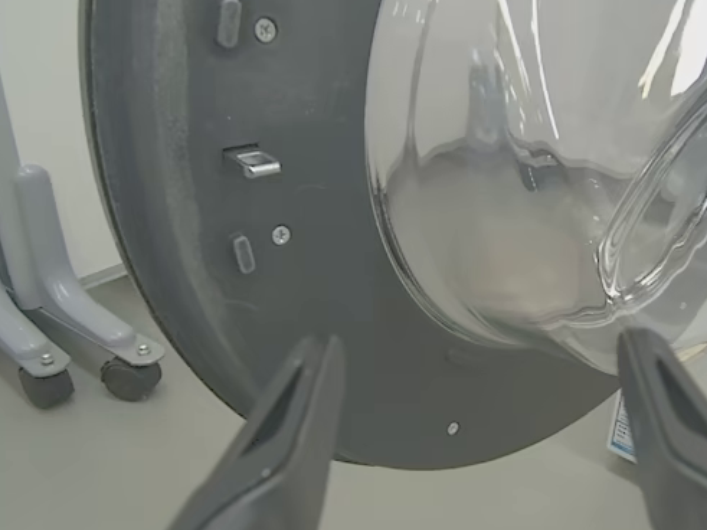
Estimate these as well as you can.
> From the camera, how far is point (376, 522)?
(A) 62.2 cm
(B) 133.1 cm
A
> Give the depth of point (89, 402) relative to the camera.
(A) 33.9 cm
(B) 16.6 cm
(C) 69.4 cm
C
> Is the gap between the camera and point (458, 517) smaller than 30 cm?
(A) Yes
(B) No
B
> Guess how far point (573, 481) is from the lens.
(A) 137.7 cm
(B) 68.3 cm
B
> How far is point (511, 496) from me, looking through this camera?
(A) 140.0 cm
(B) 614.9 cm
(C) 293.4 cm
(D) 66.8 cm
D
